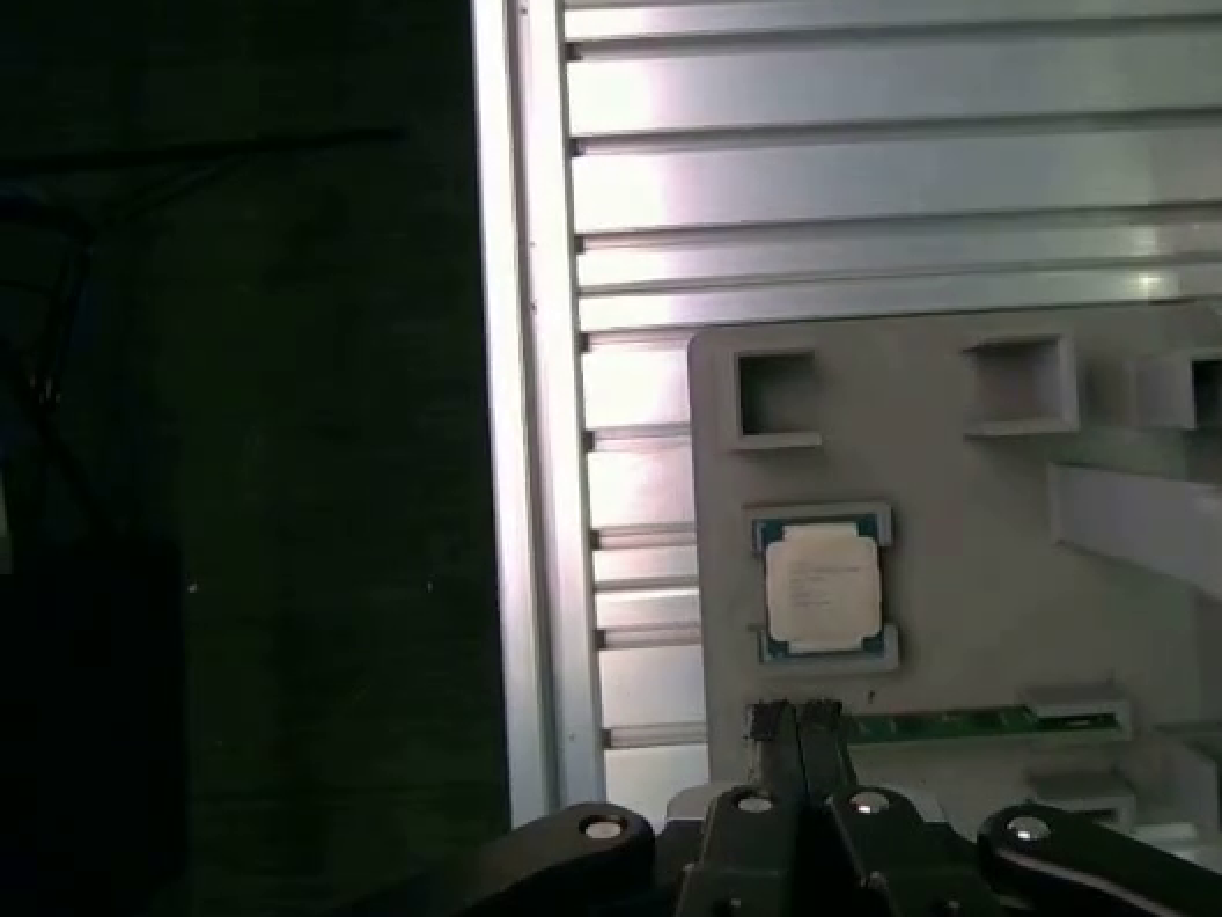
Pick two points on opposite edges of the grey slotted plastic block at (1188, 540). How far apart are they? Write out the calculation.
Physical size ≈ 2.7 cm
Edges: (1184, 582), (1194, 483)
Size in pixels = √((1194 - 1184)² + (582 - 483)²) = 100 px
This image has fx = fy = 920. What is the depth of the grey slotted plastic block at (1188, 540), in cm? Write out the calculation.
Depth = focal length × physical size / size in pixels = 920 × 2.7 / 100 = 24.8 cm
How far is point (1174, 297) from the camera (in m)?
0.38
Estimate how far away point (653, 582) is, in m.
0.37
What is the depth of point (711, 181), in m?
0.37
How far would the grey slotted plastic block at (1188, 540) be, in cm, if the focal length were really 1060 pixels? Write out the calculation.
Depth = focal length × physical size / size in pixels = 1060 × 2.7 / 100 = 28.6 cm
